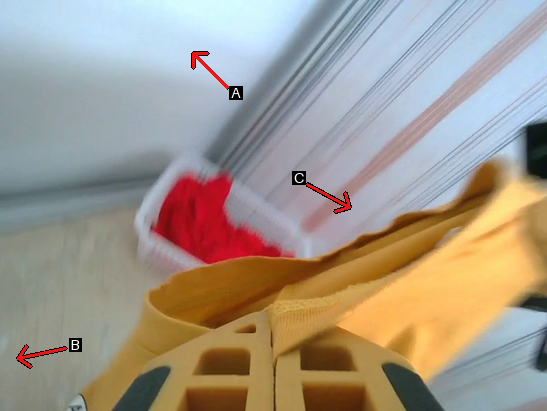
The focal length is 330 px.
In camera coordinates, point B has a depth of 396 mm.
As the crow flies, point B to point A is 505 mm.
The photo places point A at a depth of 570 mm.
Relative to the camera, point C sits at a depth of 721 mm.
